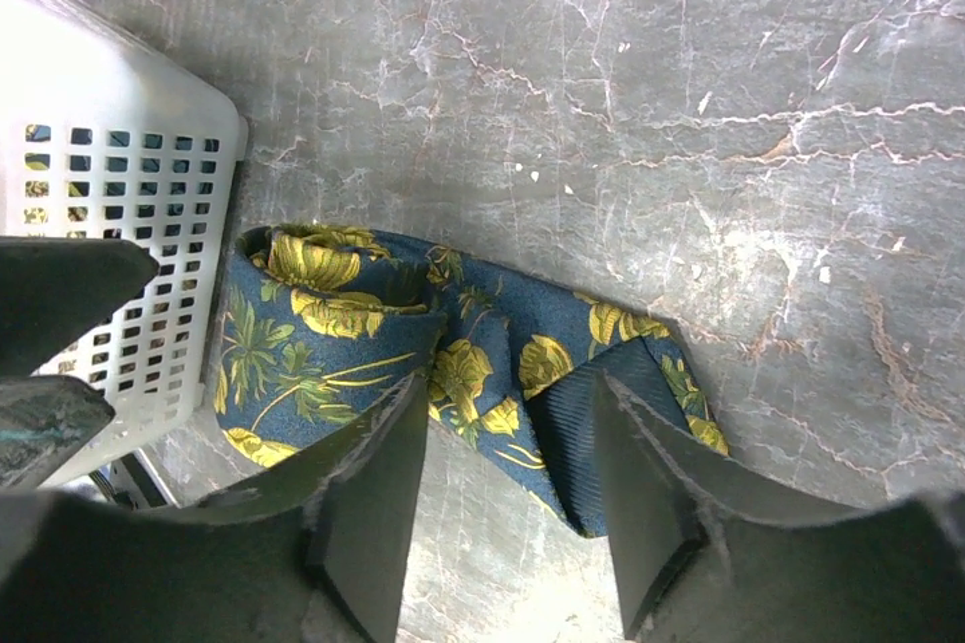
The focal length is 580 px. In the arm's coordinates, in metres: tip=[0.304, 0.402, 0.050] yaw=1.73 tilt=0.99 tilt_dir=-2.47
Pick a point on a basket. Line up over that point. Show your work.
Basket: at (109, 134)
Where the gripper would land: (565, 374)
Offset right in the image ≈ -0.173 m
Offset up in the image ≈ 0.084 m
Image right, in the arm's axes = (cos(yaw), sin(yaw)) = (cos(1.73), sin(1.73)) = (-0.159, 0.987)
Image up, in the arm's axes = (-sin(yaw), cos(yaw)) = (-0.987, -0.159)
Move = offset right × image right + offset up × image up = -0.173 × (-0.159, 0.987) + 0.084 × (-0.987, -0.159) = (-0.055, -0.184) m
Goal = tip + move = (0.304, 0.402) + (-0.055, -0.184) = (0.249, 0.218) m
Length of the move = √((-0.055)² + (-0.184)²) = 0.192 m
Lined up to begin with (within 0.02 m)? 0.192 ≥ 0.02, so no
